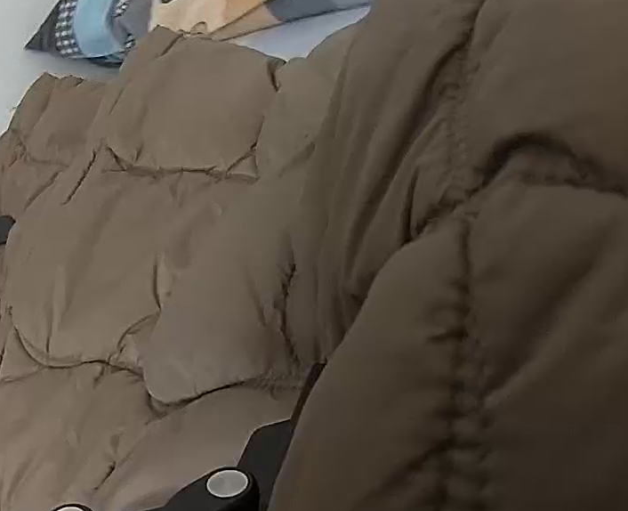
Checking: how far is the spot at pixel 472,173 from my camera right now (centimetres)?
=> Depth: 6.7 cm.
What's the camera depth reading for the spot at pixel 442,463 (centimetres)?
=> 5.6 cm or so.
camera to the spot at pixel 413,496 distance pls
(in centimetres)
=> It's roughly 5.6 cm from the lens.
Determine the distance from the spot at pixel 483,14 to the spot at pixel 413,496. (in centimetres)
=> Straight line: 6.8 cm.
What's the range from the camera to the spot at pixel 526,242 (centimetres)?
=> 5.9 cm from the camera.
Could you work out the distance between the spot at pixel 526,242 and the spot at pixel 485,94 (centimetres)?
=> That's roughly 2.3 cm.
